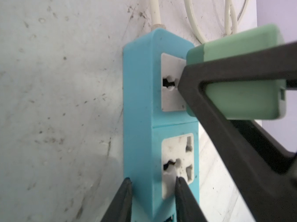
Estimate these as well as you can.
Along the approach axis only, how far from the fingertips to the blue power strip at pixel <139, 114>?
19mm
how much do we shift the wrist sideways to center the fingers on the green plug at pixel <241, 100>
right by 40mm
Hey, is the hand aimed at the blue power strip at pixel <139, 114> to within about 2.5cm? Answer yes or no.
no
